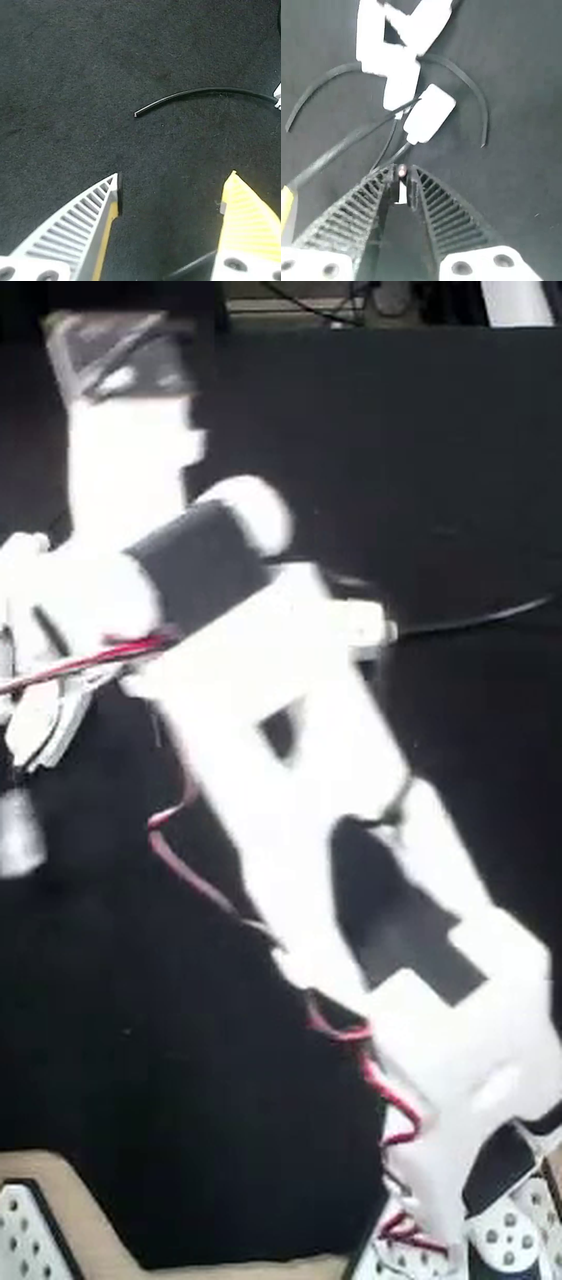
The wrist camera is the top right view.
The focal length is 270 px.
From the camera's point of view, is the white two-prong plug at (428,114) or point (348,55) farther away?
That would be point (348,55).

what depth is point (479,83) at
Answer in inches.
I'd estimate 10.2 in.

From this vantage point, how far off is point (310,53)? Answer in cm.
The depth is 30.4 cm.

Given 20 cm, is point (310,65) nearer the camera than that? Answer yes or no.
no

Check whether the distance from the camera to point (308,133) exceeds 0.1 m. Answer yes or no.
yes

